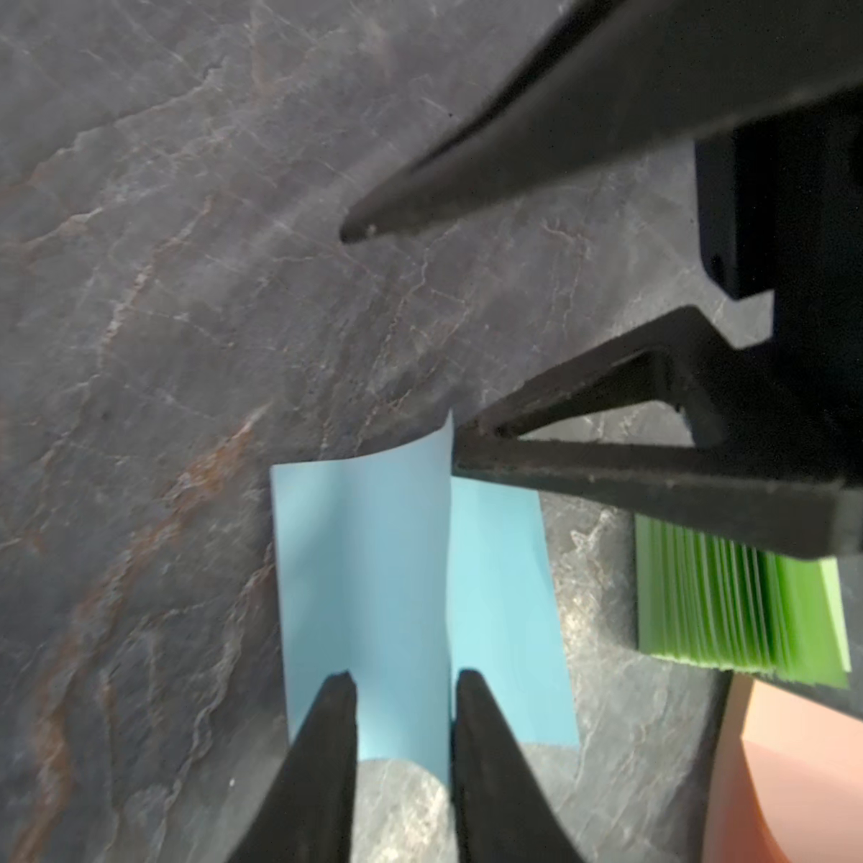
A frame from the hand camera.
**How far forward until the jaws are level with the light blue page seen at (505, 618)?
[A] 7.7 centimeters
[B] 12.6 centimeters
[C] 20.6 centimeters
[D] 4.7 centimeters**
[D]

**gripper has to go left to reach the light blue page seen at (505, 618)?
[A] No
[B] Yes**
[A]

